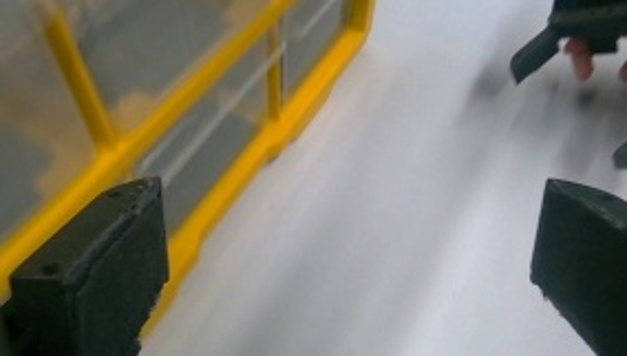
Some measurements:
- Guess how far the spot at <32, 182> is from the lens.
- Close to 16 centimeters.
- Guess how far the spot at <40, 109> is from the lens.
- Close to 15 centimeters.
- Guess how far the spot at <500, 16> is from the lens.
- Close to 46 centimeters.
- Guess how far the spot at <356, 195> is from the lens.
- Close to 33 centimeters.
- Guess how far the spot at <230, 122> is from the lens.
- Close to 28 centimeters.
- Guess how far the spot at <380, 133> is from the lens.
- Close to 36 centimeters.
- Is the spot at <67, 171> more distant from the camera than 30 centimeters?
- no
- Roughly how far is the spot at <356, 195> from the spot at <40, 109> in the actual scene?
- Around 22 centimeters.
